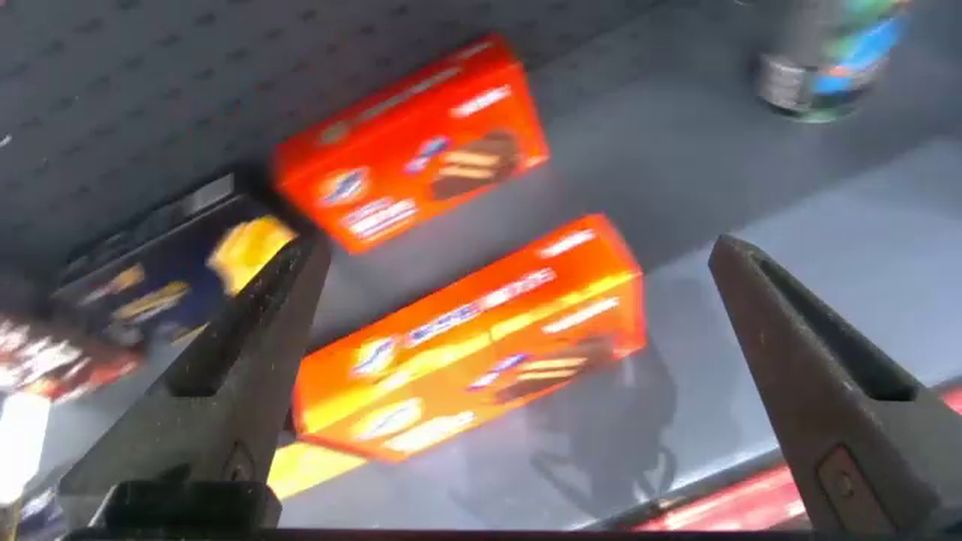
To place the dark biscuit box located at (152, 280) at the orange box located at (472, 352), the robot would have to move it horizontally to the right in the image.
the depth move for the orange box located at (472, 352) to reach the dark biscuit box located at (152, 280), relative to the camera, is farther
